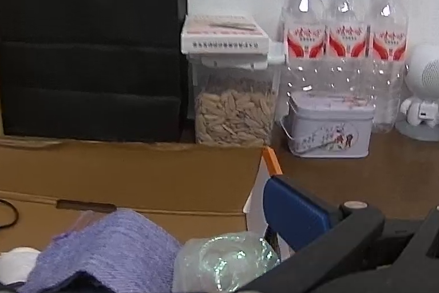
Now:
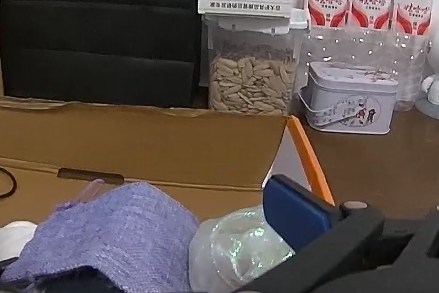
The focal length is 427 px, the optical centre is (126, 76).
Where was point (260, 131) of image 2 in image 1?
[239, 161]
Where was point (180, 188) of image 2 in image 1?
[167, 215]
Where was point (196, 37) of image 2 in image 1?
[181, 73]
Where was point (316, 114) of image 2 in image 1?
[296, 142]
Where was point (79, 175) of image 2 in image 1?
[76, 205]
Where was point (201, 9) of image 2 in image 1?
[184, 49]
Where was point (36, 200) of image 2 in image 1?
[37, 228]
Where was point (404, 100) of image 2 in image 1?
[384, 122]
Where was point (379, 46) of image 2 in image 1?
[357, 74]
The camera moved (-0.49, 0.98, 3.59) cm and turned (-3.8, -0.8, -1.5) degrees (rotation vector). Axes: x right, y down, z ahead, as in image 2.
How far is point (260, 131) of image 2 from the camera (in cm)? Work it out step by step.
Same point in image 1: (239, 161)
Lens distortion: too large to triangulate
Depth ≈ 32.0 cm
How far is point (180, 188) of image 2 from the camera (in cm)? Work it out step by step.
Same point in image 1: (167, 215)
Lens distortion: too large to triangulate
Depth ≈ 34.4 cm
